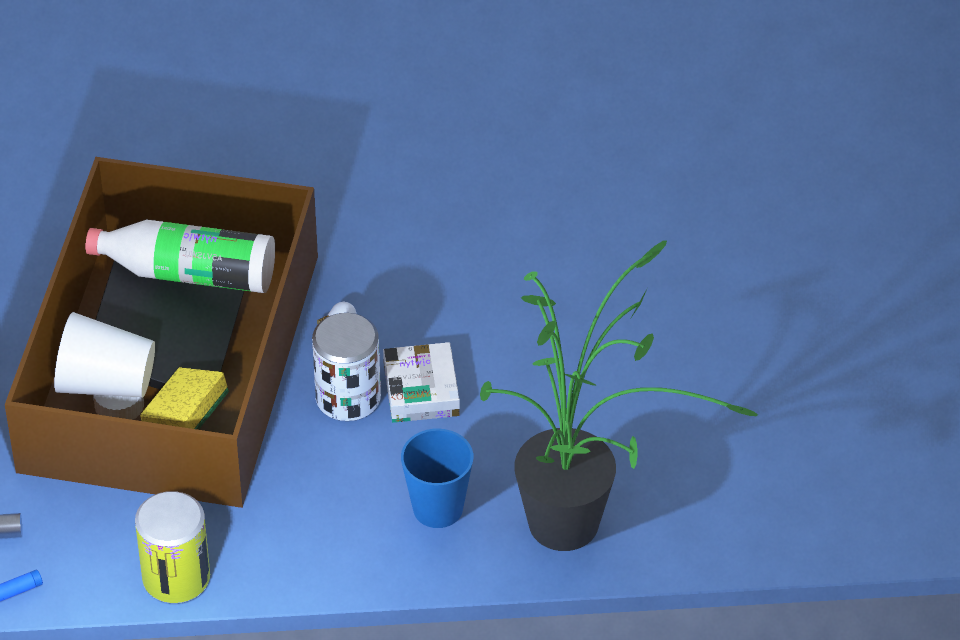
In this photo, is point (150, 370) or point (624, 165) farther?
point (624, 165)

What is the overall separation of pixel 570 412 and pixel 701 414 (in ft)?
0.97

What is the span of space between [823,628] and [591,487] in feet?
3.41

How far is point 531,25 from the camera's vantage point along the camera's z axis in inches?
171.85

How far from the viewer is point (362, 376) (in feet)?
12.76

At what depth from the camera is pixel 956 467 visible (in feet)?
12.80

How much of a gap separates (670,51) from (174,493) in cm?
96.9

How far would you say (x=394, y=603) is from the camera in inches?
148.84

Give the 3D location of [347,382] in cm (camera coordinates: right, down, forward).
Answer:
(-14.8, 7.0, 389.0)

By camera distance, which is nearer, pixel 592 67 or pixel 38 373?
pixel 38 373

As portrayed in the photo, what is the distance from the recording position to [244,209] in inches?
159.98

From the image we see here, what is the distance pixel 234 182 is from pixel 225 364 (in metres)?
0.21

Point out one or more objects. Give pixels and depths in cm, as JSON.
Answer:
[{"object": "cup", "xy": [102, 360], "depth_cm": 384.0}, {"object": "can", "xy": [346, 366], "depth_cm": 387.0}]

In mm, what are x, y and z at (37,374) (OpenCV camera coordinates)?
(-495, 61, 3909)

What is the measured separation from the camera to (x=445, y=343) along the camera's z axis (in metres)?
3.98

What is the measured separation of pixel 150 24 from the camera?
4.37 metres

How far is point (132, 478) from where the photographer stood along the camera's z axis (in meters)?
3.87

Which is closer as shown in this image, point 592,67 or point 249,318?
point 249,318
